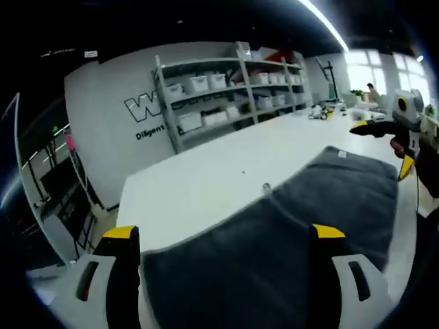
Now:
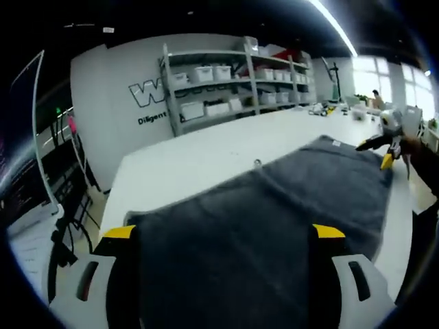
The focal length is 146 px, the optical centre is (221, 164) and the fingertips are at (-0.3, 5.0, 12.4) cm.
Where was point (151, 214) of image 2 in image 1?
[166, 254]
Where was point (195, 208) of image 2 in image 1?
[209, 245]
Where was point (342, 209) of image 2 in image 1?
[352, 232]
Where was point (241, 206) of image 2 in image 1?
[255, 241]
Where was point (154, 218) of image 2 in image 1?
[171, 259]
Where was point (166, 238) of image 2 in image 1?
[183, 277]
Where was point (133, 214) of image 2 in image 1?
[147, 254]
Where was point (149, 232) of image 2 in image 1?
[167, 272]
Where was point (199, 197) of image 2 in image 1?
[212, 232]
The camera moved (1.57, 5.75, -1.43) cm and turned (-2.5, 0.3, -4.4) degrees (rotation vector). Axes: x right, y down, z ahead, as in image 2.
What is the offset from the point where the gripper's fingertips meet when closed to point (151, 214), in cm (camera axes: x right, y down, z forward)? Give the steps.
Same point in image 1: (166, 254)
Lens distortion: too large to triangulate
Estimated depth ≈ 25.8 cm
Right of the camera ≈ -14.3 cm
Down from the camera ≈ 10.2 cm
Offset = (right, down, depth) - fingertips = (-14.3, 10.2, 25.8) - (-0.3, 5.0, 12.4) = (-14.0, 5.2, 13.4) cm
Between the fingers? no
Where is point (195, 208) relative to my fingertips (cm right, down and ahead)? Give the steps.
Same point in image 1: (209, 245)
Lens distortion: too large to triangulate
Estimated depth ≈ 26.7 cm
Right of the camera ≈ -5.1 cm
Down from the camera ≈ 8.3 cm
Offset = (right, down, depth) - fingertips = (-5.1, 8.3, 26.7) - (-0.3, 5.0, 12.4) = (-4.8, 3.3, 14.3) cm
Between the fingers? no
